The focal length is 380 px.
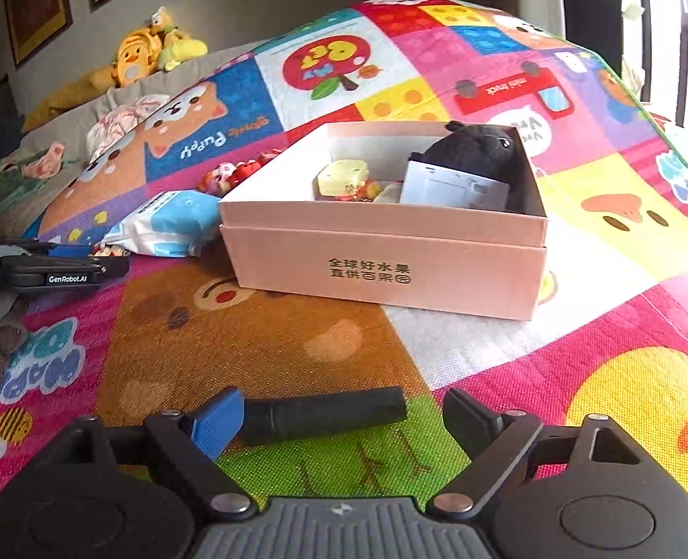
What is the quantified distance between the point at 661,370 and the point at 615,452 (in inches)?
5.96

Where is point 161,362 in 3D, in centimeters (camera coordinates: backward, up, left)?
(-22.3, -5.3, 11.9)

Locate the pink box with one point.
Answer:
(388, 269)

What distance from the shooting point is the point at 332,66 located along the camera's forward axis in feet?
1.60

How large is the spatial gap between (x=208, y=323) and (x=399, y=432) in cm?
15.2

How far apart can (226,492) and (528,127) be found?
1.612 feet

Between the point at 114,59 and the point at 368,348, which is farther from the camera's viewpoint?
the point at 114,59

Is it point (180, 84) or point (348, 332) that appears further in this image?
point (180, 84)

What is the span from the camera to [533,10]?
0.54m

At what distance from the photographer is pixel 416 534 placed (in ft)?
0.15

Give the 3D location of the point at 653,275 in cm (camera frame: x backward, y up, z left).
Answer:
(-21.8, 0.7, -23.7)

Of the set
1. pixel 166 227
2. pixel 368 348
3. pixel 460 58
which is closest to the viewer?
pixel 368 348

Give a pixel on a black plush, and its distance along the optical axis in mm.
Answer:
(482, 150), 268 mm

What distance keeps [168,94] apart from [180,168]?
3.398ft

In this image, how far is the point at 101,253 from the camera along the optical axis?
0.31 metres

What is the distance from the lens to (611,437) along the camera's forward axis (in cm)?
6.9

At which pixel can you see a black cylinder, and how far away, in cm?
[325, 414], 15.9 cm

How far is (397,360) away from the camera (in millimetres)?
203

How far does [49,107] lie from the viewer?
138.4 cm

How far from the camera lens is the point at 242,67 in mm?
528
